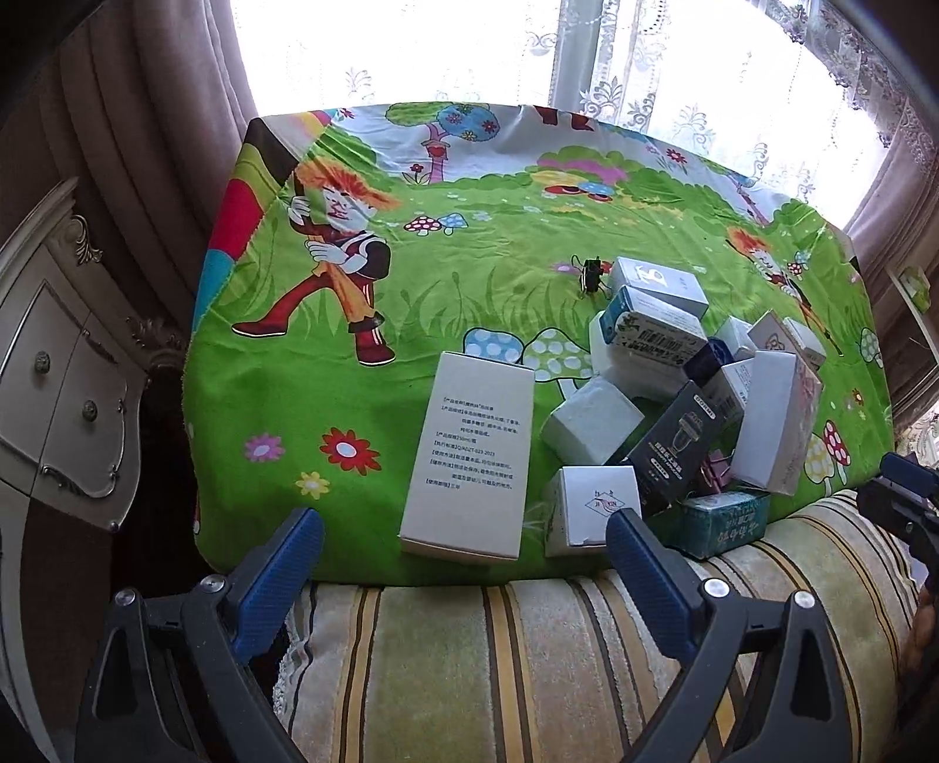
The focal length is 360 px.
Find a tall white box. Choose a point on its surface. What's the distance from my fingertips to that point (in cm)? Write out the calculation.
Where the fingertips would meet: pixel (462, 500), depth ≈ 13.1 cm
Tall white box: pixel (469, 463), depth ≈ 15.6 cm
Forward = object depth − fingertip depth = 15.6 − 13.1 = 2.5 cm
Right of the fingertips ≈ 0.3 cm
Down from the fingertips ≈ -1.0 cm
Straight-line distance = √(forward² + right² + down²) = √(2.5² + 0.3² + (-1.0)²) = 2.7 cm
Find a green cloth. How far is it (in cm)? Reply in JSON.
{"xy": [293, 364], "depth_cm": 21.4}
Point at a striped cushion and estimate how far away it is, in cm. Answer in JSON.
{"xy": [528, 663], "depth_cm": 11.7}
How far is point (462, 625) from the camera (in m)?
0.14
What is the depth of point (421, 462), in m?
0.15
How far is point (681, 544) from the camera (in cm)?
17.8
